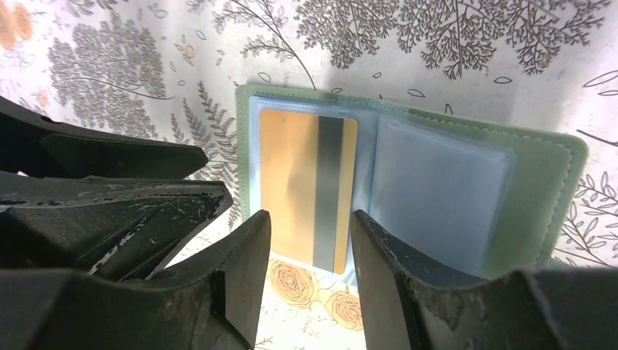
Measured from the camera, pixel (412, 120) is 13.9 cm away.
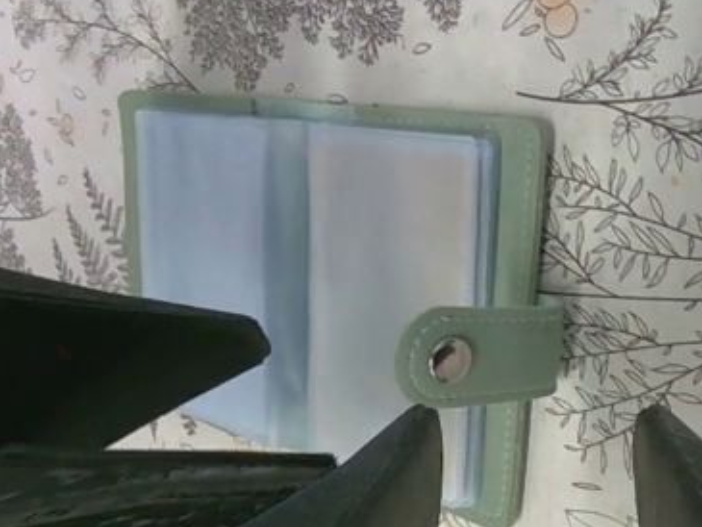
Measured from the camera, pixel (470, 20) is 20.6 cm away.
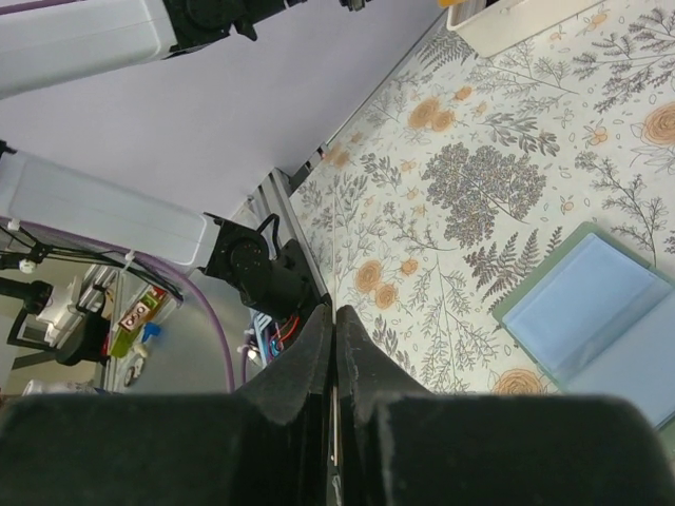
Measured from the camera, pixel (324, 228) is 61.5 cm away.
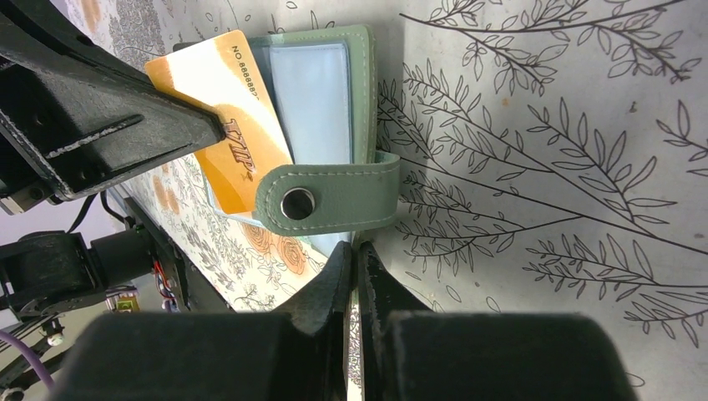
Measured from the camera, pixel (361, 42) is 11.6 cm away.
